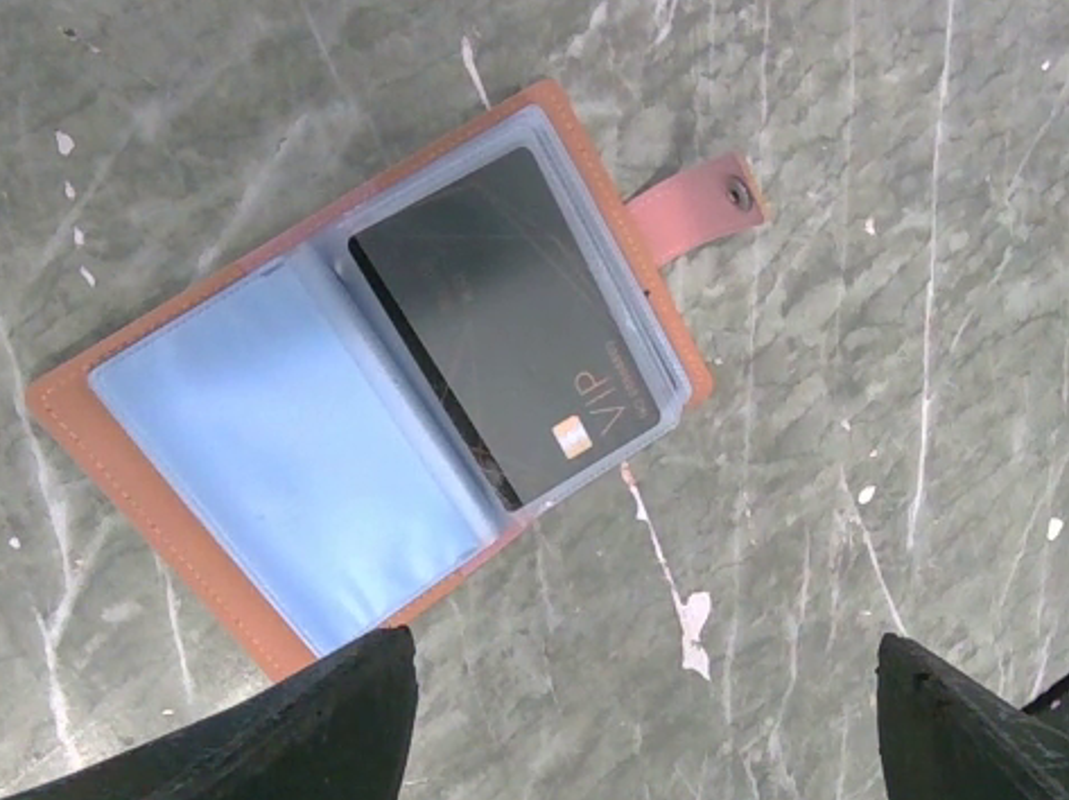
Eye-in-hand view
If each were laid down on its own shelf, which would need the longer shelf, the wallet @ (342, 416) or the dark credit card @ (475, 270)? the wallet
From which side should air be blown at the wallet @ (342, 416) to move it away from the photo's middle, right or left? right
